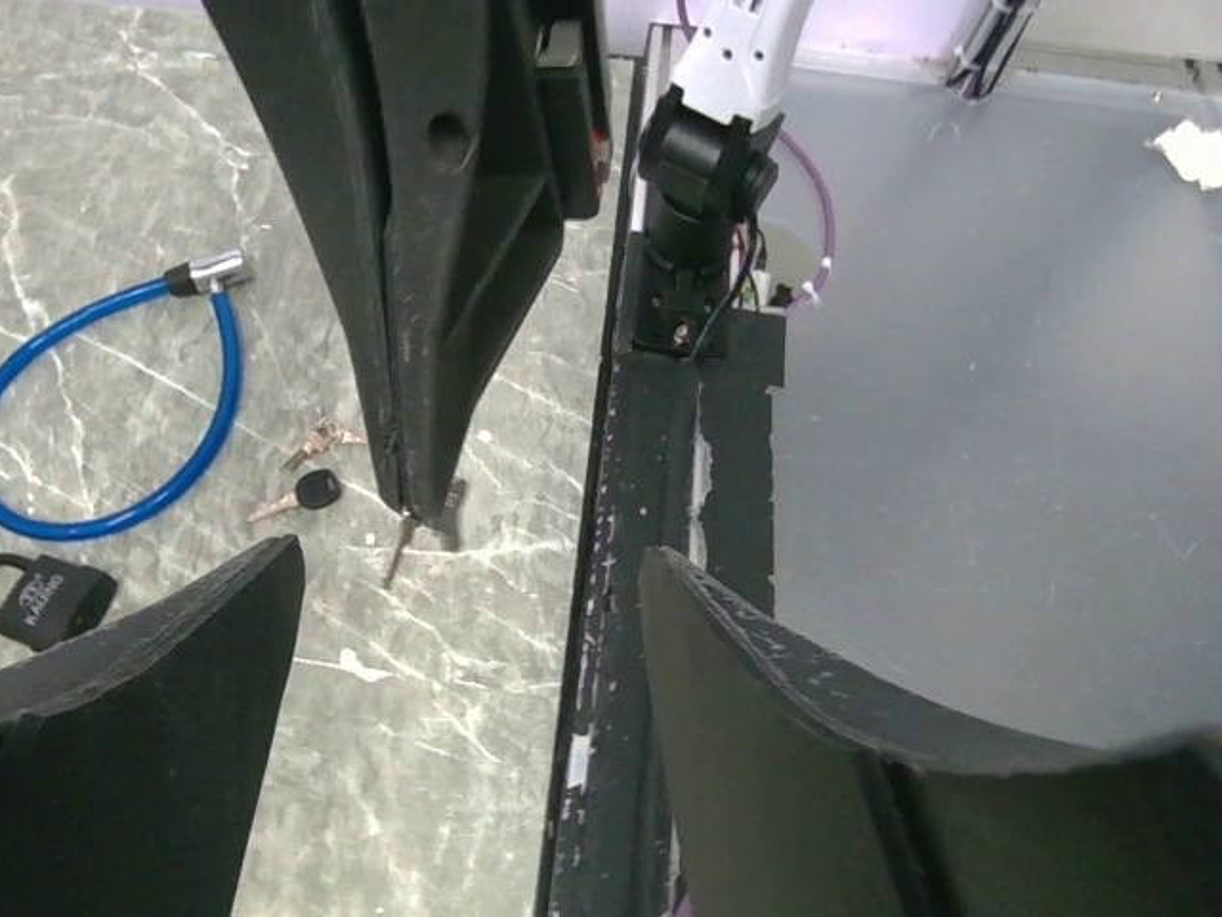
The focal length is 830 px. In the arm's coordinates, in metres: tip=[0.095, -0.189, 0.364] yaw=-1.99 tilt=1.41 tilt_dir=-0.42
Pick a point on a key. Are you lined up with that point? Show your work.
Key: at (317, 488)
Going straight down, the gripper lands at: (491, 814)
Error right in the image: about -0.118 m
Error up in the image: about 0.199 m
Image right, in the arm's axes = (cos(yaw), sin(yaw)) = (cos(-1.99), sin(-1.99)) = (-0.407, -0.913)
Image up, in the arm's axes = (-sin(yaw), cos(yaw)) = (0.913, -0.407)
Move = error right * image right + error up * image up = -0.118 * (-0.407, -0.913) + 0.199 * (0.913, -0.407) = (0.230, 0.027) m
Target = tip + move = (0.095, -0.189) + (0.230, 0.027) = (0.325, -0.162) m
Distance to move = sqrt(0.230^2 + 0.027^2) = 0.232 m
Lined up (within 0.02 m)? 0.232 >= 0.02, so no
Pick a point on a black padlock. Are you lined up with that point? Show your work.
Black padlock: at (52, 606)
Going straight down, the gripper lands at: (491, 814)
Error right in the image: about -0.259 m
Error up in the image: about 0.106 m
Image right, in the arm's axes = (cos(yaw), sin(yaw)) = (cos(-1.99), sin(-1.99)) = (-0.407, -0.913)
Image up, in the arm's axes = (-sin(yaw), cos(yaw)) = (0.913, -0.407)
Move = error right * image right + error up * image up = -0.259 * (-0.407, -0.913) + 0.106 * (0.913, -0.407) = (0.202, 0.193) m
Target = tip + move = (0.095, -0.189) + (0.202, 0.193) = (0.297, 0.004) m
Distance to move = sqrt(0.202^2 + 0.193^2) = 0.279 m
Lined up (within 0.02 m)? 0.279 >= 0.02, so no
